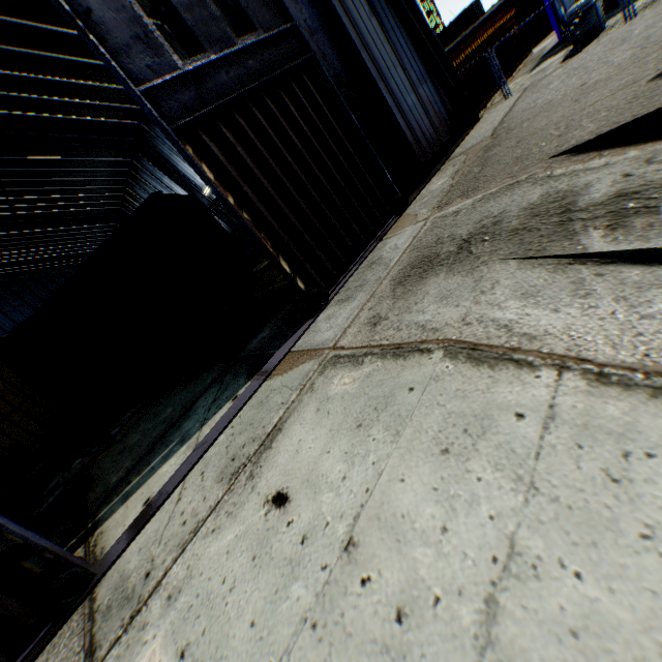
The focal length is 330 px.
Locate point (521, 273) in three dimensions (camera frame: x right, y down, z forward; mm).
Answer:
(2338, -703, 4055)

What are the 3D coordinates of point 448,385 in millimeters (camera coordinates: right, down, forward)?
(1178, 545, 3322)

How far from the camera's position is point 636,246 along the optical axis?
3.49 metres

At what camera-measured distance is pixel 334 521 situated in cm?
287

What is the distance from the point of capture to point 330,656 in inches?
85.9

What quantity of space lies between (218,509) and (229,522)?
403 mm

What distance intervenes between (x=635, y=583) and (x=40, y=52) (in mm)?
22772

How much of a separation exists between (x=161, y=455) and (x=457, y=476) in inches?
250

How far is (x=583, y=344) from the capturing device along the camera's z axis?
10.0 ft

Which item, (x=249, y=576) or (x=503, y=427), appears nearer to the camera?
(x=503, y=427)

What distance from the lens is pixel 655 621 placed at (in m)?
1.76

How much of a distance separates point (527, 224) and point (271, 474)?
15.8 feet

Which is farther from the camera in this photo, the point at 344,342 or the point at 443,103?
the point at 443,103

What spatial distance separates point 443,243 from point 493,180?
212 centimetres

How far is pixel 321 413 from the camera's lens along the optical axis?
4289 mm

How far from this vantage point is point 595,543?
207 centimetres

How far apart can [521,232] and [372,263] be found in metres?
3.48

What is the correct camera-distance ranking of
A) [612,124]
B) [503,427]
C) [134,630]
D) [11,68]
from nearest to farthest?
[503,427], [134,630], [612,124], [11,68]

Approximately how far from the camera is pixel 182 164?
71.9 feet

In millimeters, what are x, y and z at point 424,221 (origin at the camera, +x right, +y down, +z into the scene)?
(2132, -2486, 7539)

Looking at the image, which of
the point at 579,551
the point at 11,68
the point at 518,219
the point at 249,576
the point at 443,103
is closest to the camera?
the point at 579,551

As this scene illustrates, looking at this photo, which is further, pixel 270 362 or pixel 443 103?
pixel 443 103

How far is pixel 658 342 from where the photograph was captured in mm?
2803
